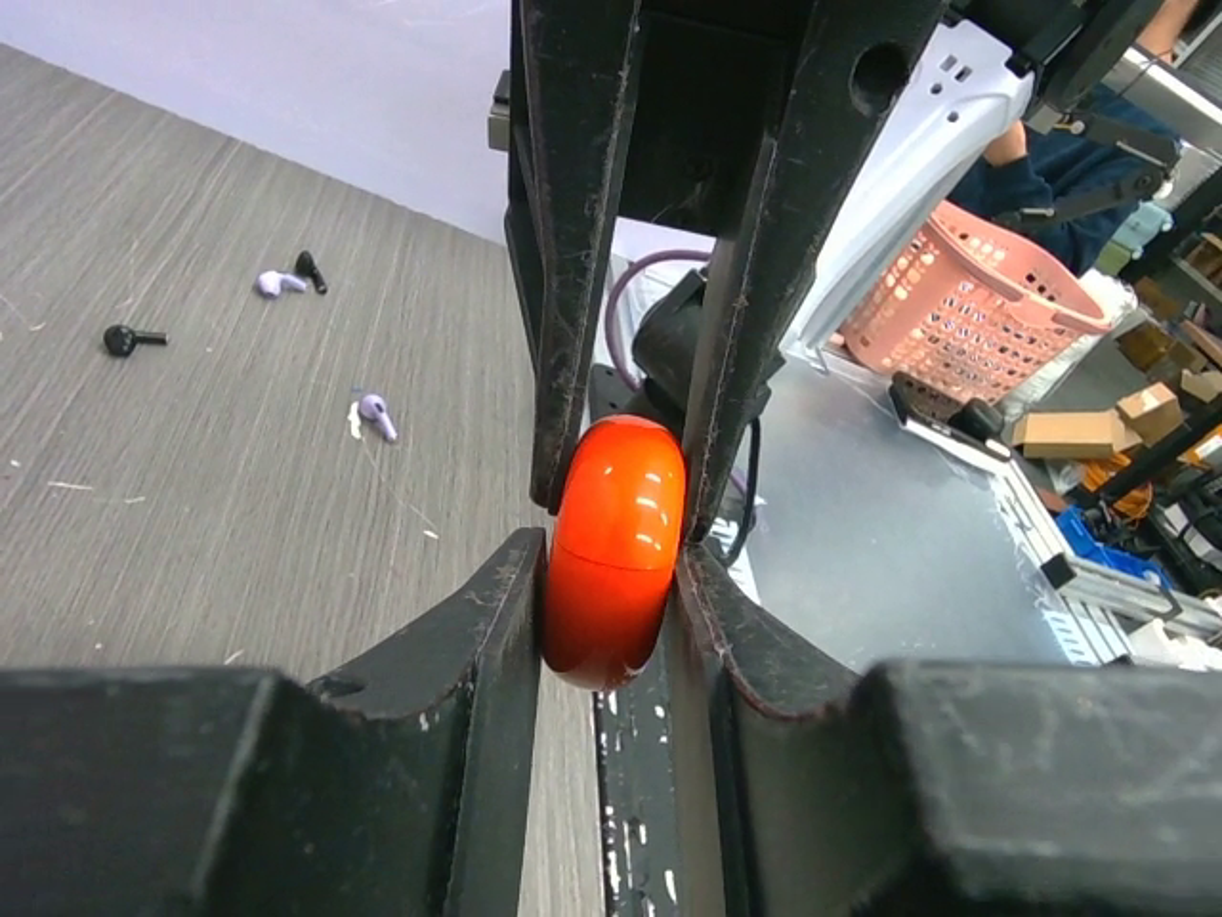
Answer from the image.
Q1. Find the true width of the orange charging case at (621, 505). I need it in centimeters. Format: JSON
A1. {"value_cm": 1.9}

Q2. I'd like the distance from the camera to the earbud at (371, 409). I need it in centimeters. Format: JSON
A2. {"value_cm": 45.6}

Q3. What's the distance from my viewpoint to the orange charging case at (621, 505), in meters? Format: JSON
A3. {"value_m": 0.115}

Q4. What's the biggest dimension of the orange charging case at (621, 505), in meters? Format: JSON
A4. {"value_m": 0.046}

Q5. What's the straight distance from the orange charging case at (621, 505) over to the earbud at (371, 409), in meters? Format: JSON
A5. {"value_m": 0.373}

